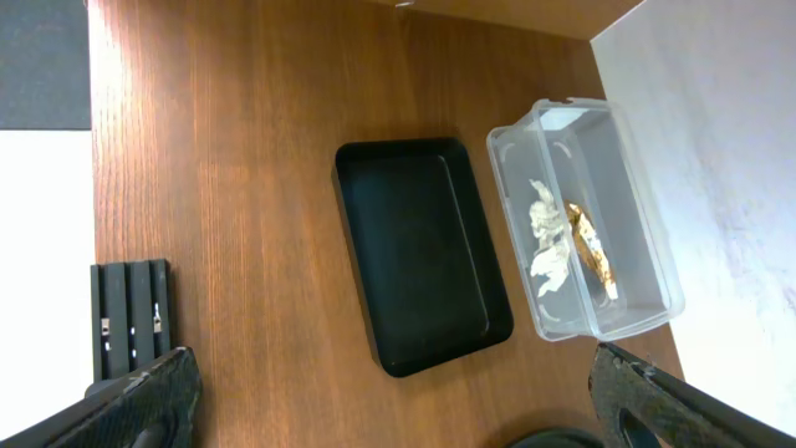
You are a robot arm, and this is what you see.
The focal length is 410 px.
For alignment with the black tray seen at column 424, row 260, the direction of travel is right.
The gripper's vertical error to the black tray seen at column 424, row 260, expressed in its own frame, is 8in down.
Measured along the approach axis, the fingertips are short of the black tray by 15in.
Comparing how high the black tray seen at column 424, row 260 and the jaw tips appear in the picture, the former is higher.
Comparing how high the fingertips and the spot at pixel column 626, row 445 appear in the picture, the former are higher.
